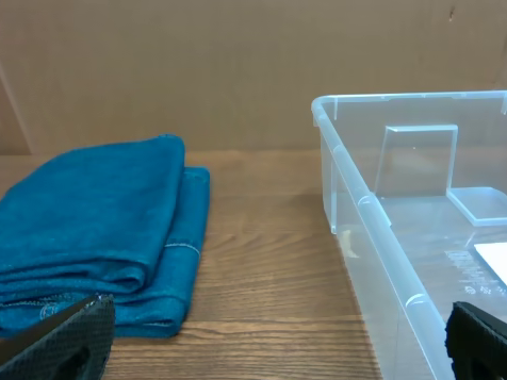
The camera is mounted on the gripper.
**How far forward of the tool tip is the container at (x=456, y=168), along the tool axis? Measure in centimeters.**
Approx. 34.8 cm.

**lateral offset of the container from the gripper fingers? Measure in centimeters.**
23.1 cm to the right to line up with the container.

**how far in front of the tool tip is the blue cloth at (x=92, y=230), along the approach
Measure in centimeters.**
Estimated 20.5 cm.

